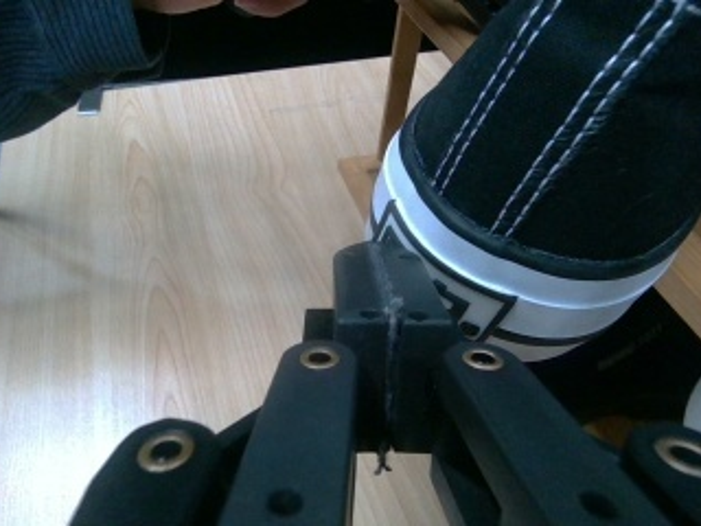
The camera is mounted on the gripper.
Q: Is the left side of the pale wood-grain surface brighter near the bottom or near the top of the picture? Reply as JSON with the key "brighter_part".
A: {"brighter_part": "bottom"}
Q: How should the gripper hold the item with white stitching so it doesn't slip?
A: Grip it firmly but gently, without crushing it.
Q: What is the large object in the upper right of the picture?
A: It is a black shoe with white stitching and a white rubber sole.
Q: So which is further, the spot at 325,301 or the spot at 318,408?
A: The spot at 325,301.
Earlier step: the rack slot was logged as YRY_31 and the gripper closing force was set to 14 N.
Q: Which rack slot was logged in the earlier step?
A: Slot YRY_31
